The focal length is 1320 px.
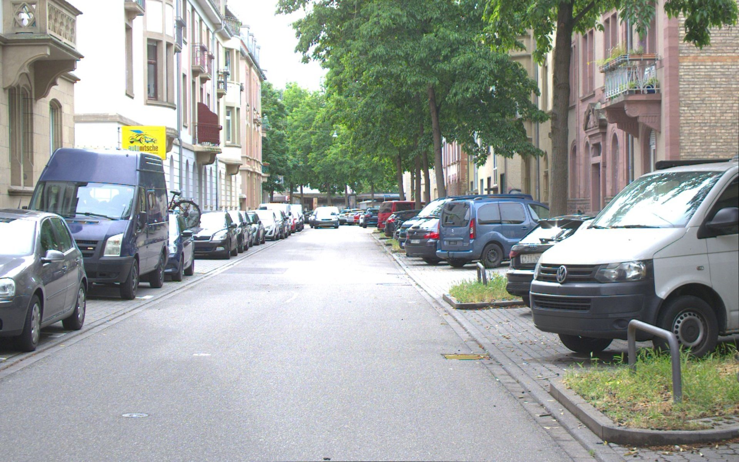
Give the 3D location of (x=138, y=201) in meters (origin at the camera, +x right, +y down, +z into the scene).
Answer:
(-4.05, -0.43, 23.38)

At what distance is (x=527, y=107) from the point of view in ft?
160

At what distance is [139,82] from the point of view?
4223 cm

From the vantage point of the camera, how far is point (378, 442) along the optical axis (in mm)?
8760

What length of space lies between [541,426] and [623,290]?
2.96 meters

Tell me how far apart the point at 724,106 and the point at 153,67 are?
1953cm

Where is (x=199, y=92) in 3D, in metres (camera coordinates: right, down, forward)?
(-7.25, -5.76, 56.98)

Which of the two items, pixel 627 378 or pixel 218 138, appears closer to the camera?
pixel 627 378

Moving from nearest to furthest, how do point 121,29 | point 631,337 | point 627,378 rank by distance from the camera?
point 627,378, point 631,337, point 121,29

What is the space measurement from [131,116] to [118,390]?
1143 inches

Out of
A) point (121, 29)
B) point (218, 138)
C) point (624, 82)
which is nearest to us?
point (624, 82)

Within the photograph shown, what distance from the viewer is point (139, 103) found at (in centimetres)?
4129

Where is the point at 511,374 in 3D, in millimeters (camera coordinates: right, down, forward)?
(1378, 1409, 12594)

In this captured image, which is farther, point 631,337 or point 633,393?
point 631,337

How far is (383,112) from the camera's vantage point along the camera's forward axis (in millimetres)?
57607

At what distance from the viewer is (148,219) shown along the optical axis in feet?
76.4

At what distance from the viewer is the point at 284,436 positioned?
8.89m

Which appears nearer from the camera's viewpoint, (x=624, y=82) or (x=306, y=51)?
(x=624, y=82)

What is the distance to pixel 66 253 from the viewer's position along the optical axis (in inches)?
567

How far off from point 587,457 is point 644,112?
27.2 meters

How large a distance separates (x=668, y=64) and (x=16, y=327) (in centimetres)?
2492

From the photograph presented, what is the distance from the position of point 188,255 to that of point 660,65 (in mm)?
15311

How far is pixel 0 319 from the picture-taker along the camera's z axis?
38.5 feet
